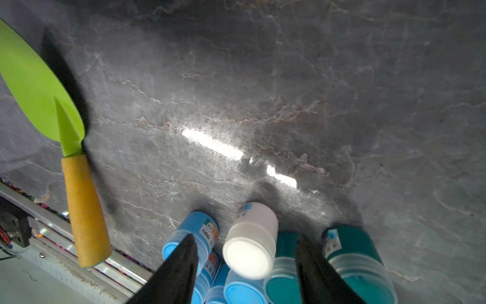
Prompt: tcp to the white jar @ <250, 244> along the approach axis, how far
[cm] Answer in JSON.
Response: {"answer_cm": 0.6}

